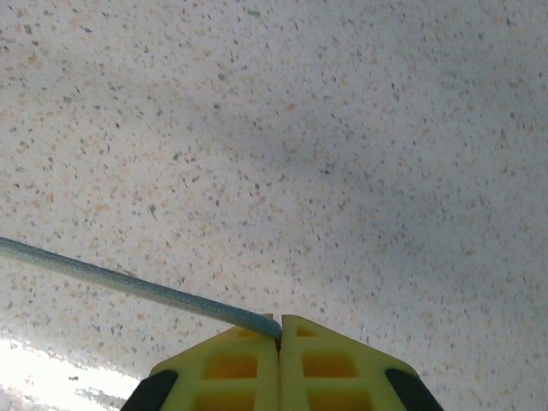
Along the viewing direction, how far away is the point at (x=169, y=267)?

around 18.3 centimeters

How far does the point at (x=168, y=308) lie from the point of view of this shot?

around 18.2 centimeters

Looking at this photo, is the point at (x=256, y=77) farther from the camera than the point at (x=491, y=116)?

no

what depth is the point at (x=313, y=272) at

around 20.0 centimeters

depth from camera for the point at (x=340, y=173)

around 20.5 centimeters

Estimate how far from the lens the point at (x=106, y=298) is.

around 17.6 centimeters

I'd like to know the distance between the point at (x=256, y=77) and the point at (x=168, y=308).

around 14.1 centimeters

